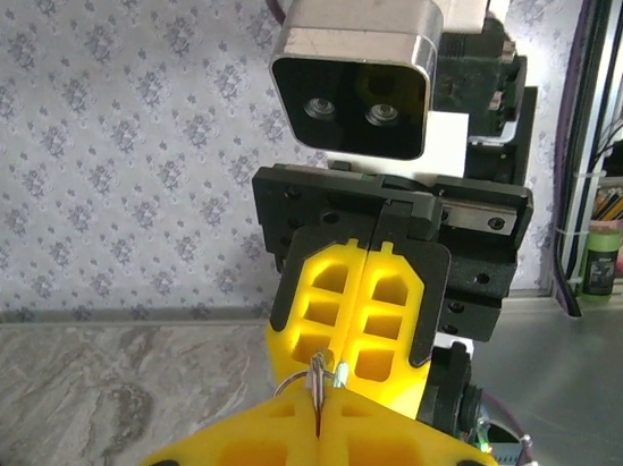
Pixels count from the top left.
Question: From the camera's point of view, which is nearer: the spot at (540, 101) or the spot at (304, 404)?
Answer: spot at (304, 404)

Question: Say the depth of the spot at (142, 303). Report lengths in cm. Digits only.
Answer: 80.9

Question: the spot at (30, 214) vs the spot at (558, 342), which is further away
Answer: spot at (30, 214)

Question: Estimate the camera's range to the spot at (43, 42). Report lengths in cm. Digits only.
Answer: 62.9

